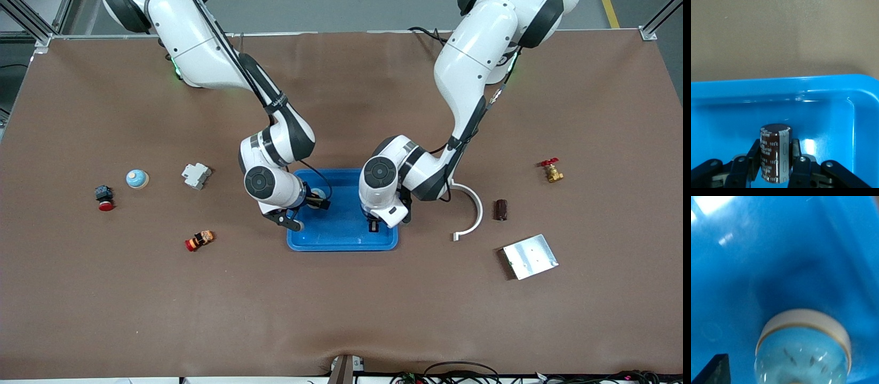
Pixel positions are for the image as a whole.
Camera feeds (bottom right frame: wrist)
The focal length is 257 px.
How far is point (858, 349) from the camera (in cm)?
17.7
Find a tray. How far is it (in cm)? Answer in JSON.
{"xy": [707, 271], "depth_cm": 16.2}
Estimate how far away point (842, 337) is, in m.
0.163
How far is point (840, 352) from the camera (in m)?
0.153
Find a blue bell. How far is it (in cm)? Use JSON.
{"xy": [801, 359], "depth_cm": 14.5}
